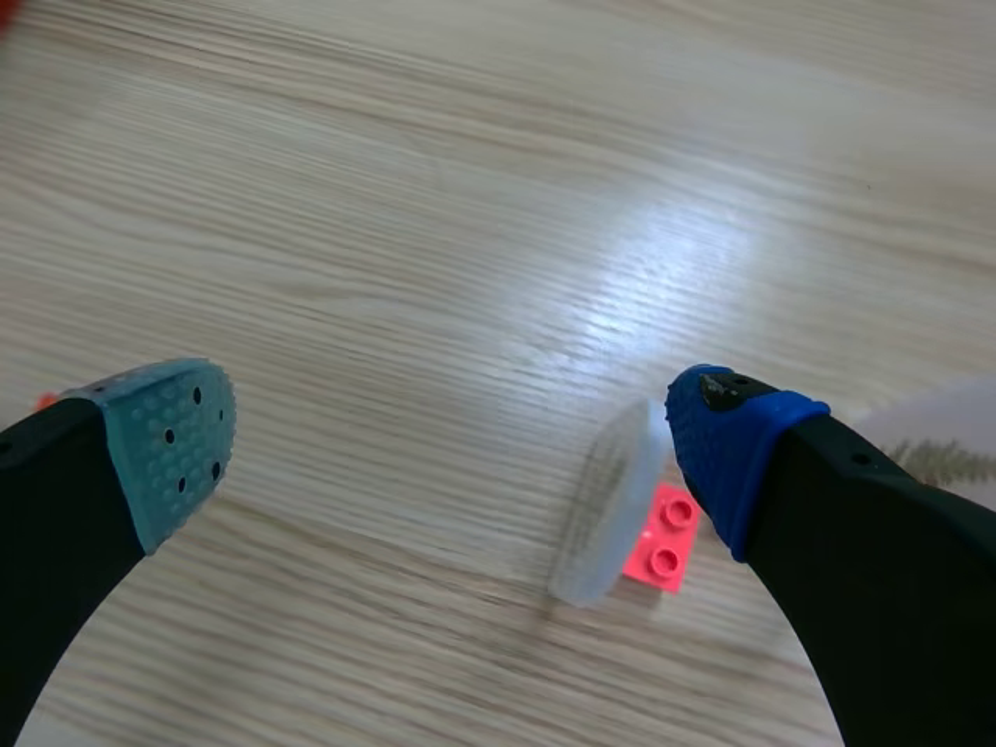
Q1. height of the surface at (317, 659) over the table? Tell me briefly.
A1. It's 0.0 cm up.

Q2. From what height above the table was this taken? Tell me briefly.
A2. It's 22.2 cm up.

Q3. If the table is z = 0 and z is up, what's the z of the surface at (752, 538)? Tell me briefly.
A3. Its height is 12.0 cm.

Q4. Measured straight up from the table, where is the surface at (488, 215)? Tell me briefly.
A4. Its height is 0.0 cm.

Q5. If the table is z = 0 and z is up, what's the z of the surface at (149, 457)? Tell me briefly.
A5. Its height is 12.4 cm.

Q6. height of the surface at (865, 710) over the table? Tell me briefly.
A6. It's 13.9 cm up.

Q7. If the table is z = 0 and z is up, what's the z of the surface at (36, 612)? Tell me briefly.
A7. Its height is 13.7 cm.

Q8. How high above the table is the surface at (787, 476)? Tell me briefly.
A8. It's 13.3 cm up.

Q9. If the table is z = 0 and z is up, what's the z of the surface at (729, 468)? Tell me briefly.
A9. Its height is 12.3 cm.

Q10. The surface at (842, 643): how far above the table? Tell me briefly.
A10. It's 13.7 cm up.

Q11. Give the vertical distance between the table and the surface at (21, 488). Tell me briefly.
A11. Its height is 14.5 cm.

